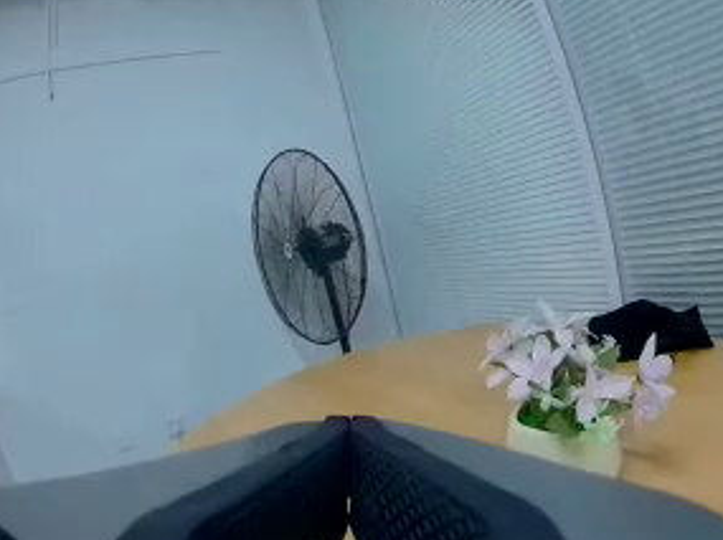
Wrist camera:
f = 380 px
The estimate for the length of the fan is eighty-three centimetres.
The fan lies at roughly one hundred fifty-five centimetres from the camera.
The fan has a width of forty-four centimetres.
